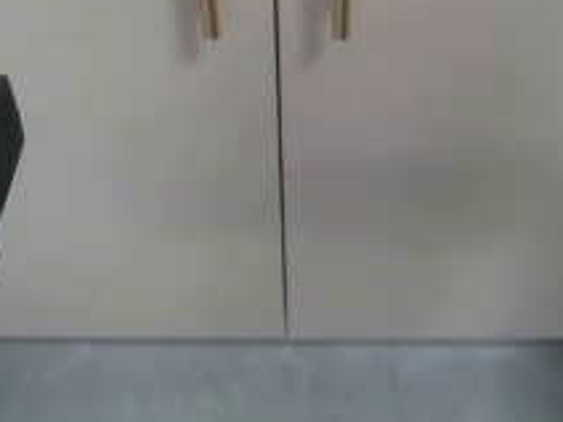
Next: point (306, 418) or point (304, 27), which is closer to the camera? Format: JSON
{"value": "point (304, 27)"}
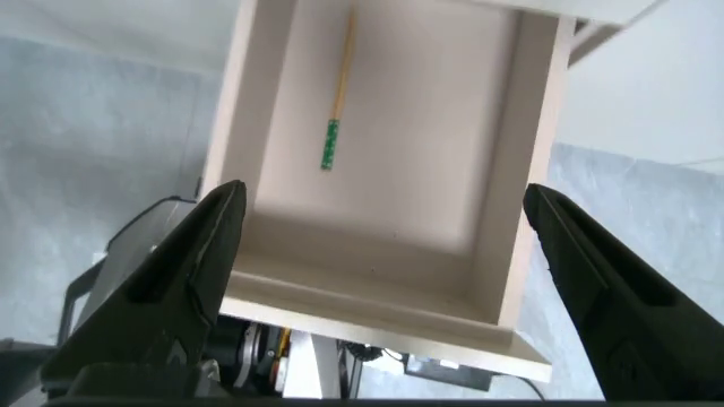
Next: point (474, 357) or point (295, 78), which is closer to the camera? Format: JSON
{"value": "point (474, 357)"}
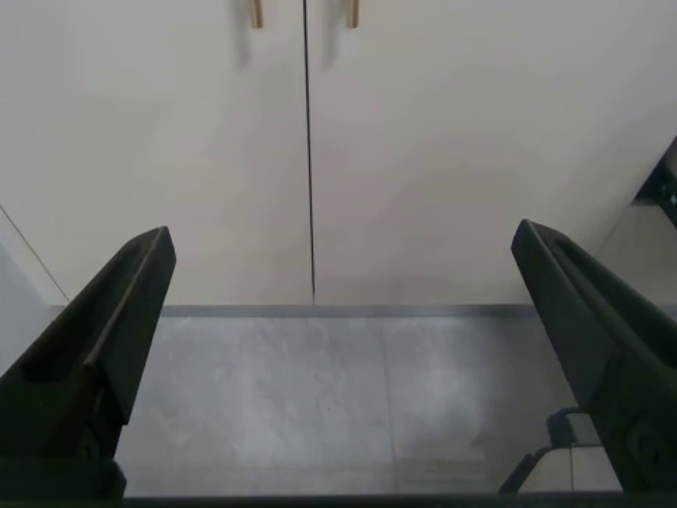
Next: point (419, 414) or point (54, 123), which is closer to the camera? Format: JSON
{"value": "point (54, 123)"}
